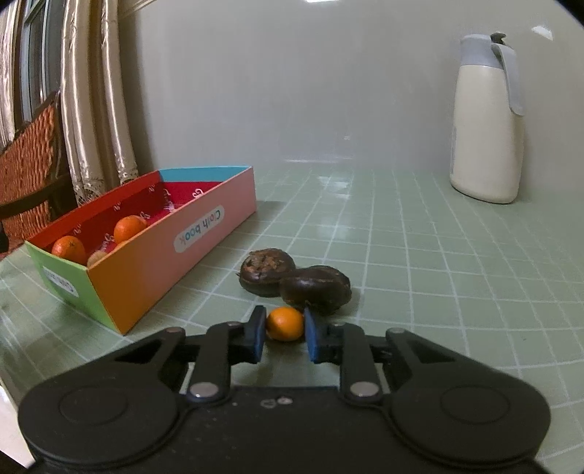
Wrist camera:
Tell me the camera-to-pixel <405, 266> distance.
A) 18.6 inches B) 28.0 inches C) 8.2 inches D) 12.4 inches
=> C
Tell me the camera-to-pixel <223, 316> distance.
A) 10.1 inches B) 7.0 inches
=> B
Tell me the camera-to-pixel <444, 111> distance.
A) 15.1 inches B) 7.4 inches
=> A
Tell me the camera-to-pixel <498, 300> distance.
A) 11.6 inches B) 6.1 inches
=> B
